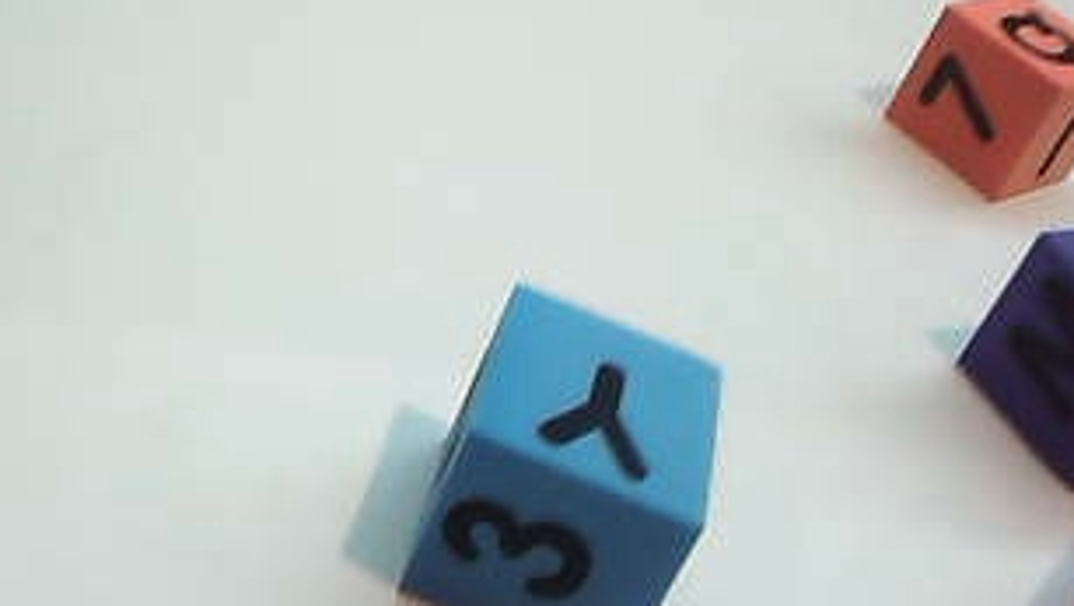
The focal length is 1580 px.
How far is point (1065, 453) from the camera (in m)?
0.44
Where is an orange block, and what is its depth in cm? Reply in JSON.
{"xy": [1009, 89], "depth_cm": 54.1}
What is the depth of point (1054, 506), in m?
0.43
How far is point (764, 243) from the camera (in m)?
0.49
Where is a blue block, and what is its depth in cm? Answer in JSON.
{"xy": [557, 530], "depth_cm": 31.9}
